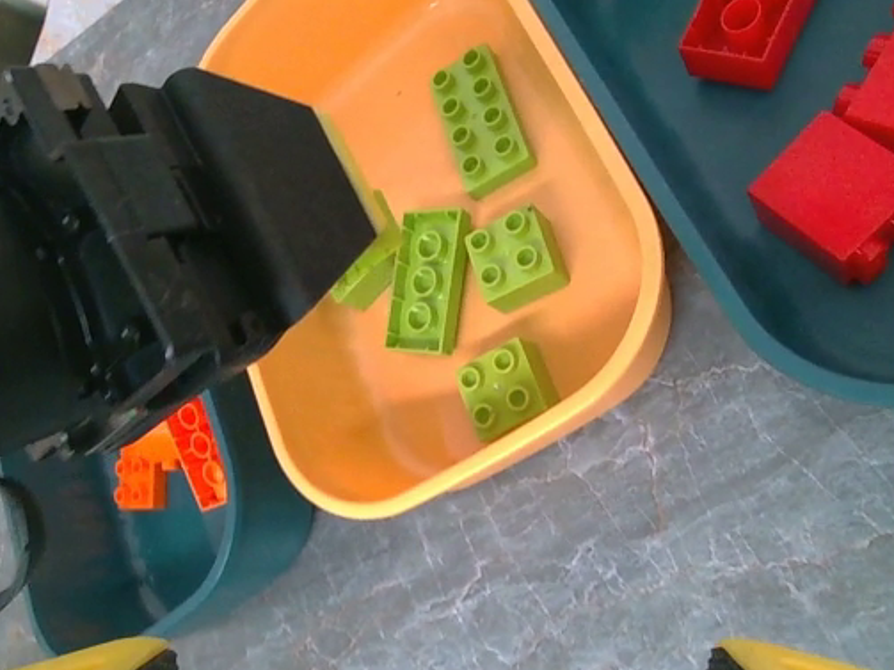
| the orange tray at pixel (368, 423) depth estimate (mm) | 323 |
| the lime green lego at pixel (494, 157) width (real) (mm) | 30 |
